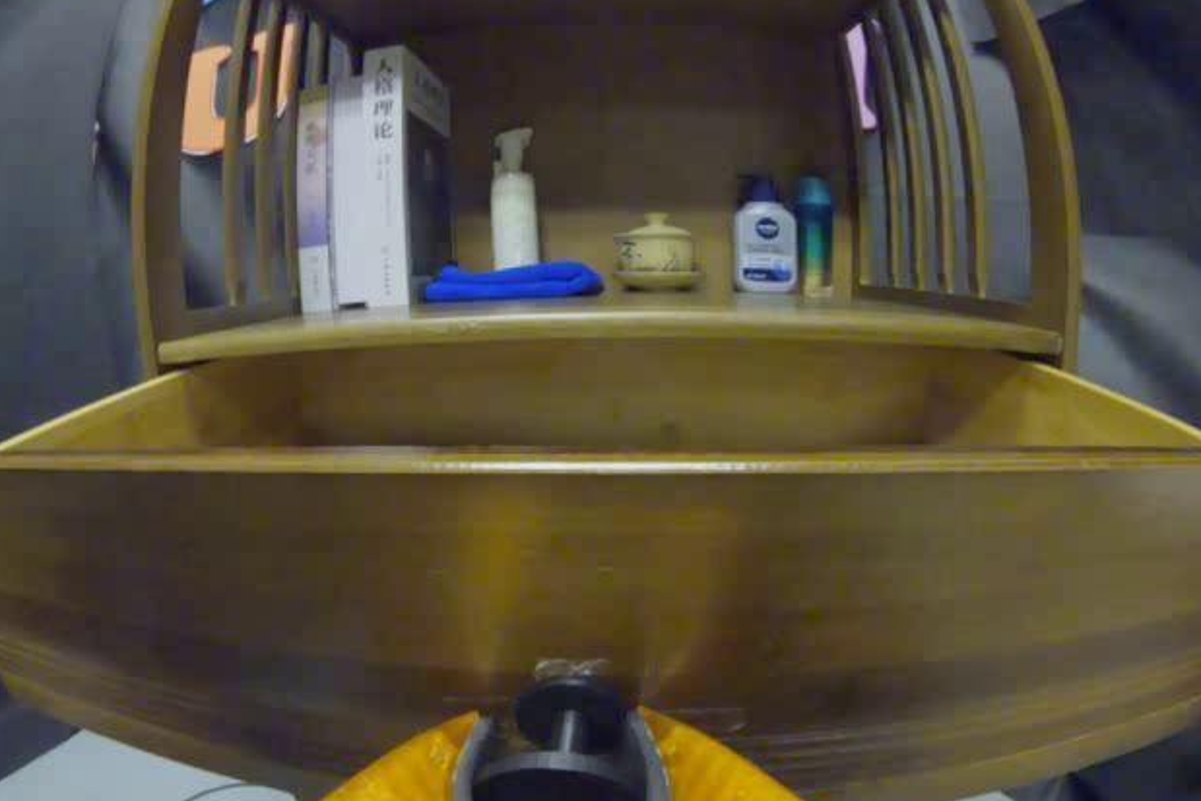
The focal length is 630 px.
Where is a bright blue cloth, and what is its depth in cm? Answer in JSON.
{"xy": [513, 282], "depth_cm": 48.7}
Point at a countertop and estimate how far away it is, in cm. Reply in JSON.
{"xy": [608, 326], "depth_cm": 29.8}
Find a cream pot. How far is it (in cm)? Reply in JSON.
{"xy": [654, 251], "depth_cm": 53.3}
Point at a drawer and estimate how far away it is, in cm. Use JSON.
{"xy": [608, 576], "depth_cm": 14.0}
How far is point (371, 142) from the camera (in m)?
0.43
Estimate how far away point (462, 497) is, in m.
0.13
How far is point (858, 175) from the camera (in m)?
0.53
